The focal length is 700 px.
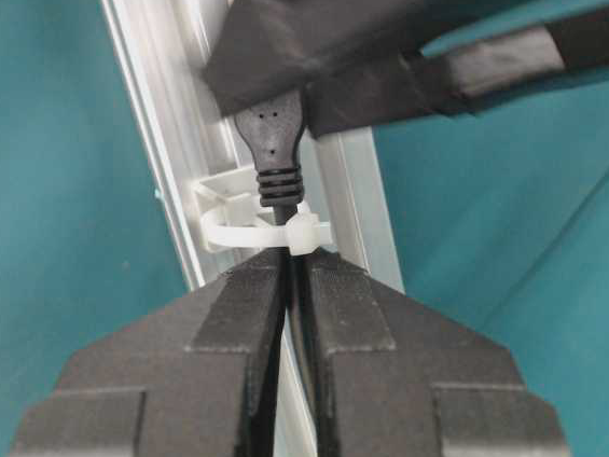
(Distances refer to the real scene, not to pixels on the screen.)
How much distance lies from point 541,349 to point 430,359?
20.2cm

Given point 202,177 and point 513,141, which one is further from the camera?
point 513,141

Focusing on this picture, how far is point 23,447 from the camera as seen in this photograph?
0.257 feet

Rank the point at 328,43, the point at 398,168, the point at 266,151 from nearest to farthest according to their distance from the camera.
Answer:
the point at 328,43 → the point at 266,151 → the point at 398,168

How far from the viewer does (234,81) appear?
0.127 metres

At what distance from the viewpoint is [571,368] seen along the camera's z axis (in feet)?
0.922

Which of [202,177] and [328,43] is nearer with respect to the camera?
[328,43]

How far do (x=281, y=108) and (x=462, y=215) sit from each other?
131mm

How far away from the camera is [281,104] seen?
13.0 cm

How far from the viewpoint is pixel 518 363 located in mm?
271

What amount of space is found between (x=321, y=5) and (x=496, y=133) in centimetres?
15.6

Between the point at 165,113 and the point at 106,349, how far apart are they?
3.78 inches

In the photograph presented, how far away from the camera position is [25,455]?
3.06 inches

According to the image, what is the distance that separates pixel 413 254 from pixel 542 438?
6.52 inches

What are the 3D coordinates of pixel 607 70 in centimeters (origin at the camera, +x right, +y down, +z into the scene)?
(5.7, -3.0, 13.4)

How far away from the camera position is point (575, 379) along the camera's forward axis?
0.283m

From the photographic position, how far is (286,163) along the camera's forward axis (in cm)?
13.5

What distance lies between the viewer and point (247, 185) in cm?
17.9

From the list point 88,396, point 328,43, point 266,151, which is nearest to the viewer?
point 88,396

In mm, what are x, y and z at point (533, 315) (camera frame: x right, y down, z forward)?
(87, 33, 268)

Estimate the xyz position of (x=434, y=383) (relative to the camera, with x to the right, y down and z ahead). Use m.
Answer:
(0.015, 0.018, 0.083)

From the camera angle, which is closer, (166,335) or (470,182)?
(166,335)

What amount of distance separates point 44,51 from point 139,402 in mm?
136
